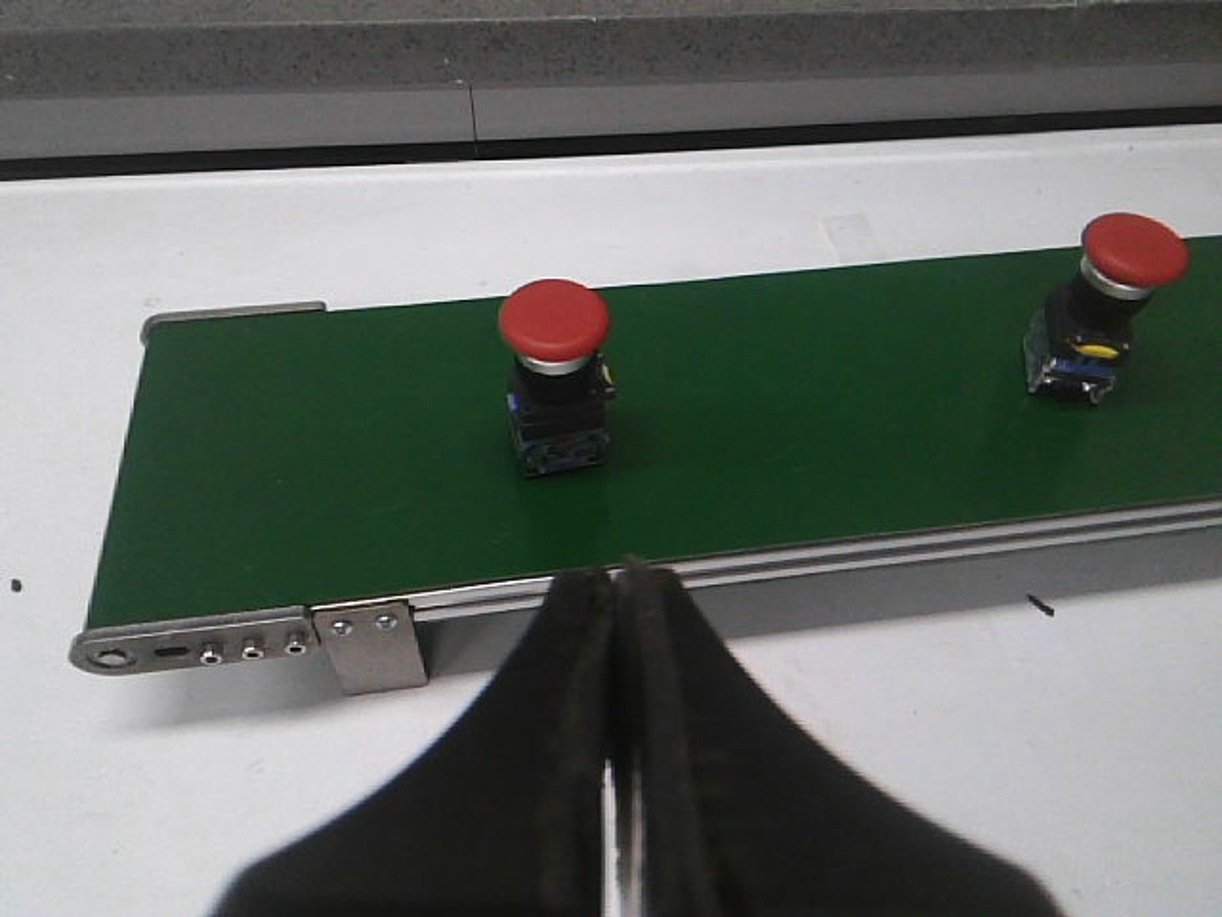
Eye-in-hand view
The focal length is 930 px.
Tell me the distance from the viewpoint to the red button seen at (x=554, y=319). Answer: 31.6 cm
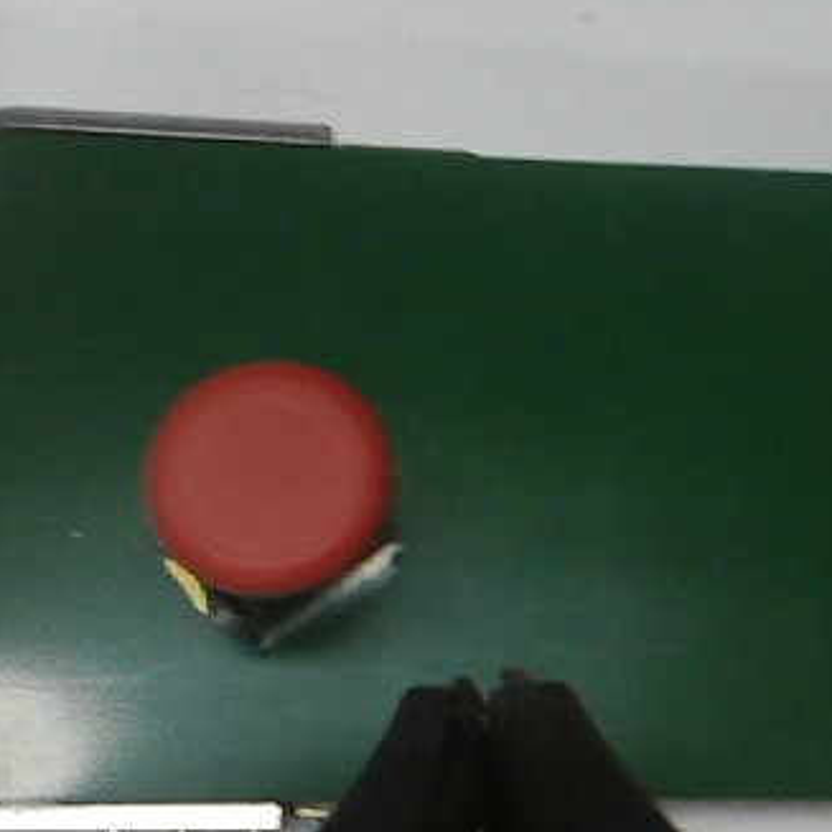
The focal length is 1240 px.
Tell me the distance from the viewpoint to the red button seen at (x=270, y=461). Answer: 22.2 cm
